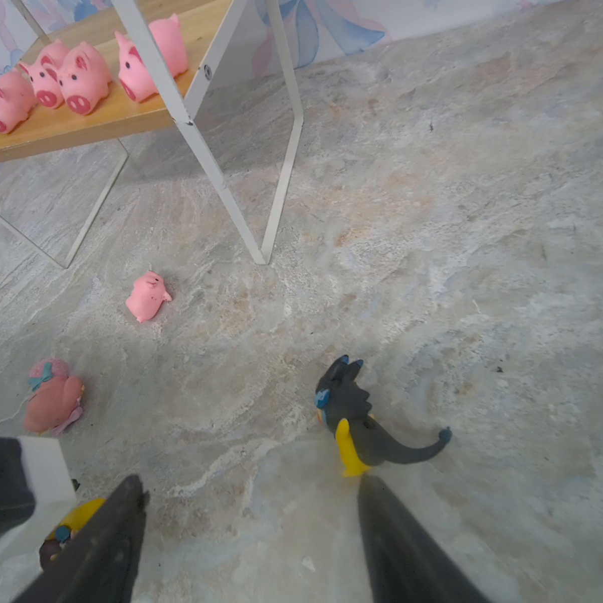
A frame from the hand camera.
Prompt: Once the photo is flipped left to right, which side of the frame holds the small pink pig near 147,296, left or right?
(1) right
(2) left
Response: 1

Prompt: To separate the small pink pig near 147,296 from the blue bow near 37,382 by inserting the gripper between them, on which side of the small pink pig near 147,296 does it enter in the image, right or left?
(1) right
(2) left
Response: 2

